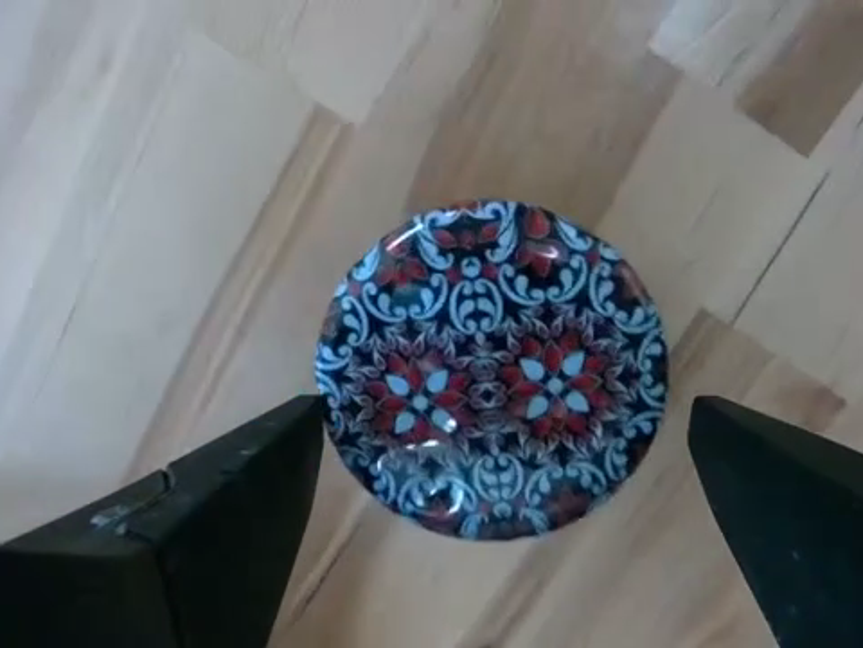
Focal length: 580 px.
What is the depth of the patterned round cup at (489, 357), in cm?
10.7
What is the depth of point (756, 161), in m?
0.139
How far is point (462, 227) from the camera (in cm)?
10.1
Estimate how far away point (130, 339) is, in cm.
14.4
